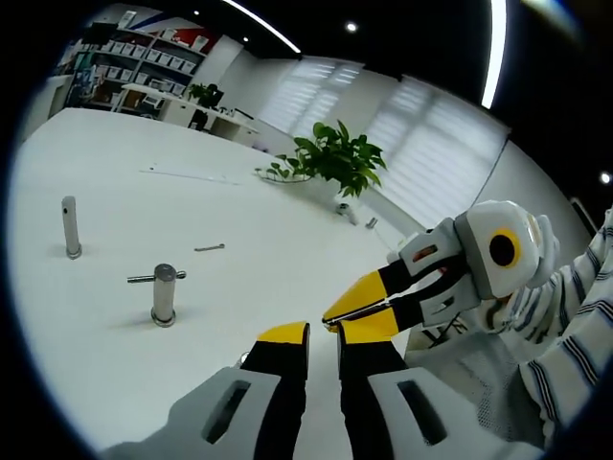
Along the camera's viewing axis, point column 221, row 324 is 18 cm out.
Along the camera's viewing axis, point column 237, row 294 is 23 cm out.
Along the camera's viewing axis, point column 486, row 280 is 12 cm out.
Along the camera's viewing axis, point column 246, row 164 is 75 cm out.
